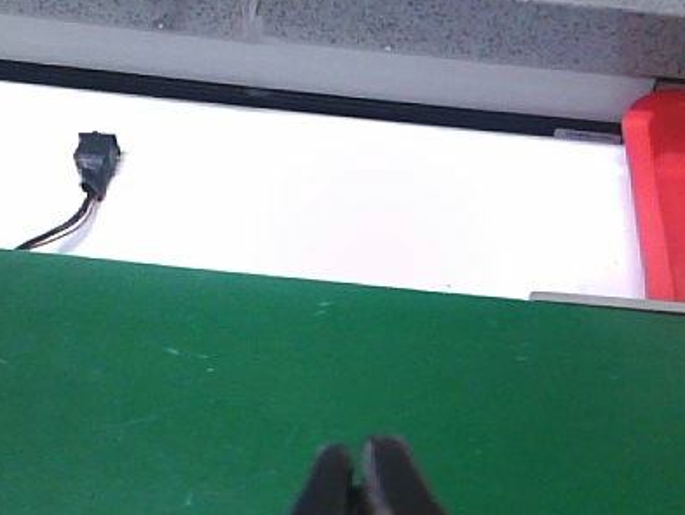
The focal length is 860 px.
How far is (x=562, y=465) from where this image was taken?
301 millimetres

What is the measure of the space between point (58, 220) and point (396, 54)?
20.5cm

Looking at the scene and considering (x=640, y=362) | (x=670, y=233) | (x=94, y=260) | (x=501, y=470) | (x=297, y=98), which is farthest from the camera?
(x=297, y=98)

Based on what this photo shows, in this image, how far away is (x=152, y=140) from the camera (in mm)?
498

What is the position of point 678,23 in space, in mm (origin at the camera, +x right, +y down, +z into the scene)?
(167, -116, 429)

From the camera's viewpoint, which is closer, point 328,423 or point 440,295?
point 328,423

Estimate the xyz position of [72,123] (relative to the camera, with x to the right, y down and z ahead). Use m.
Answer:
(-0.157, -0.078, 0.506)

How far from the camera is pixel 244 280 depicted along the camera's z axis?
34.8cm

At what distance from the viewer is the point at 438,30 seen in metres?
0.451

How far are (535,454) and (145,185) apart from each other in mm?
269

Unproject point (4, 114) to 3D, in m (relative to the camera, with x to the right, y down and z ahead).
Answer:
(-0.198, -0.084, 0.510)

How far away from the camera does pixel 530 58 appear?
457 millimetres

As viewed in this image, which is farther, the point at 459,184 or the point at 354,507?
the point at 459,184

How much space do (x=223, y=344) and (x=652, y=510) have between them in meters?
0.165

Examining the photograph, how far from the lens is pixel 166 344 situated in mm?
330

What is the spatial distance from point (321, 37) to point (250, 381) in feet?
0.725

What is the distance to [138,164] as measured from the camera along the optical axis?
1.592ft

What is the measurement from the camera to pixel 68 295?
342mm

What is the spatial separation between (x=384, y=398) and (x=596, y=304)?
3.83 inches

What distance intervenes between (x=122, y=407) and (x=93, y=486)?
30 millimetres

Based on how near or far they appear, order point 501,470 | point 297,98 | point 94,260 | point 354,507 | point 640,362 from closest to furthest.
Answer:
point 354,507
point 501,470
point 640,362
point 94,260
point 297,98

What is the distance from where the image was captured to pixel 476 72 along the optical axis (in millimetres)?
496

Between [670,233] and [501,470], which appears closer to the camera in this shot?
[501,470]
